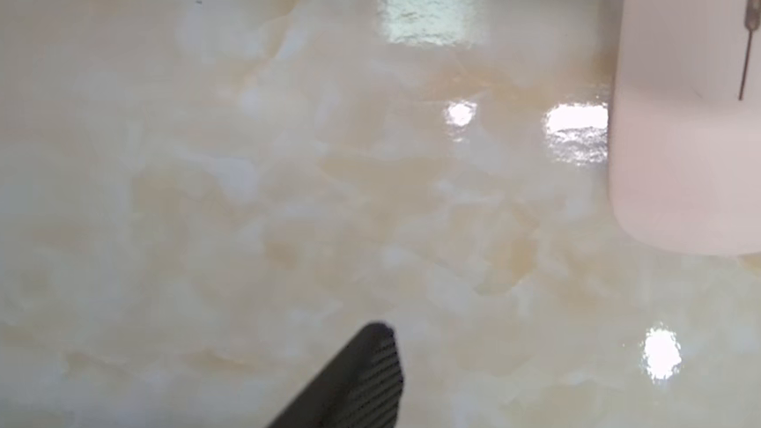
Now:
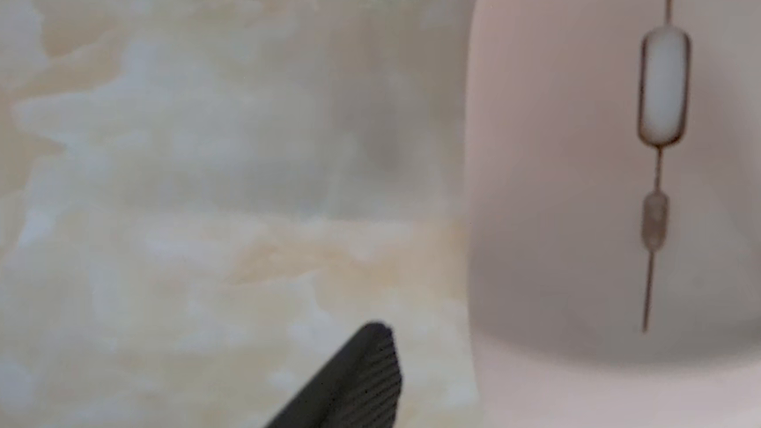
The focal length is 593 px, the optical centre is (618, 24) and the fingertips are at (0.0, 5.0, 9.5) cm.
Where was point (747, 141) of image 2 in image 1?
out of view
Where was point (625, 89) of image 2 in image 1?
out of view
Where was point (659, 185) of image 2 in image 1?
out of view
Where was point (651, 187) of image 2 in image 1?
out of view
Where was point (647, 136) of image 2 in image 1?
out of view
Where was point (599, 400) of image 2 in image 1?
[703, 158]
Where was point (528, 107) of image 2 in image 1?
out of view
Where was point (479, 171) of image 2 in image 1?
out of view
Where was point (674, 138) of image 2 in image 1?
out of view
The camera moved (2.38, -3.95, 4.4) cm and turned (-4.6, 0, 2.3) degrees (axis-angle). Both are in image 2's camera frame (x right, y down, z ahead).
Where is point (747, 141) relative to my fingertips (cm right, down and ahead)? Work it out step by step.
Match in image 1: out of view, so can't triangulate
Estimated depth ≈ 8.1 cm
Right of the camera = (x - centre x) · depth / focal length = (747 - 618) · 8.1 / 593 = 1.8 cm
Down from the camera = (y - centre y) · depth / focal length = (141 - 24) · 8.1 / 593 = 1.6 cm
From the fingertips = (right, down, depth) - fingertips = (1.8, 1.6, 8.1) - (0.0, 5.0, 9.5) = (1.8, -3.4, -1.4) cm
If I closed now, would that point be between the fingertips? no
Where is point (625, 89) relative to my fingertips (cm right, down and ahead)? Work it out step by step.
Match in image 1: out of view, so can't triangulate
Estimated depth ≈ 7.9 cm
Right of the camera = (x - centre x) · depth / focal length = (625 - 618) · 7.9 / 593 = 0.1 cm
Down from the camera = (y - centre y) · depth / focal length = (89 - 24) · 7.9 / 593 = 0.9 cm
From the fingertips = (right, down, depth) - fingertips = (0.1, 0.9, 7.9) - (0.0, 5.0, 9.5) = (0.1, -4.1, -1.6) cm
If I closed now, would that point be between the fingertips? no
